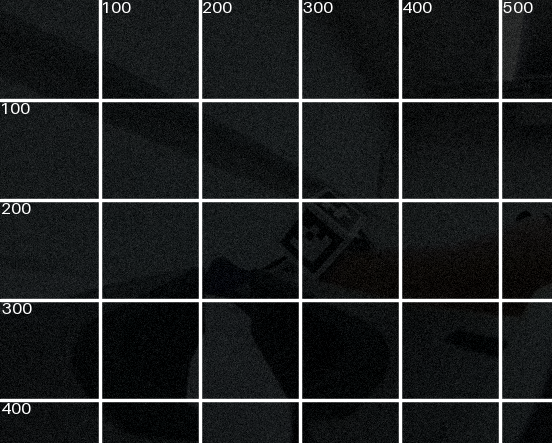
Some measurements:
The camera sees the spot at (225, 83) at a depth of 790mm.
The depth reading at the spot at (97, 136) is 583mm.
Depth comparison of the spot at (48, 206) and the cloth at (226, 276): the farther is the spot at (48, 206).
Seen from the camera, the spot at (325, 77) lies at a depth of 1364mm.
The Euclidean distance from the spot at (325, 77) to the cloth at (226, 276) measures 1542mm.
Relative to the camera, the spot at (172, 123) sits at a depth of 783mm.
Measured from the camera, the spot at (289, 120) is 1139mm away.
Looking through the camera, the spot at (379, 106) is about 2369mm away.
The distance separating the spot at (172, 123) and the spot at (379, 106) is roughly 2488mm.
